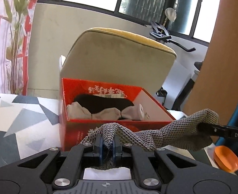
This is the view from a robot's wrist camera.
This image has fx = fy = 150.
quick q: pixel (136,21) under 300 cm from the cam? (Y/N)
Y.
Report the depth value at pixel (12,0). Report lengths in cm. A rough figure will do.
38 cm.
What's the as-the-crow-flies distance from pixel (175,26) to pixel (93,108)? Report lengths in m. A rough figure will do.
1.94 m.
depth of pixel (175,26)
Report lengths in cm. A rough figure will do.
187 cm.
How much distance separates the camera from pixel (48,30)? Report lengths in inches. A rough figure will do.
54 in.
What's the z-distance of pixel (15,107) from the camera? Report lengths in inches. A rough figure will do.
17 in.
